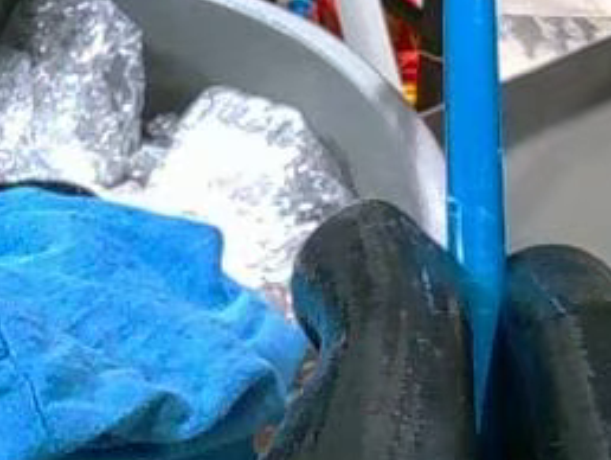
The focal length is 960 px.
### Quick check: how far is the spot at 238,162 from the spot at 410,328?
A) 0.54 metres
B) 0.16 metres
C) 0.29 metres
D) 1.00 metres
C)

### Is the spot at 597,413 in front of the spot at 105,119, as seen from the camera?
A) No
B) Yes
B)

### Which is further off, the spot at 410,328 or the spot at 396,169?
A) the spot at 396,169
B) the spot at 410,328
A)

### Guess how far the spot at 505,304 is from the lens.
A) 0.19 metres
B) 0.09 metres
B)

### From this vantage point, how far off is the spot at 238,162?
A) 0.36 metres
B) 0.67 metres
A)

### What distance is the spot at 121,67 from the camera at?
A) 0.70 metres
B) 0.38 metres
B)

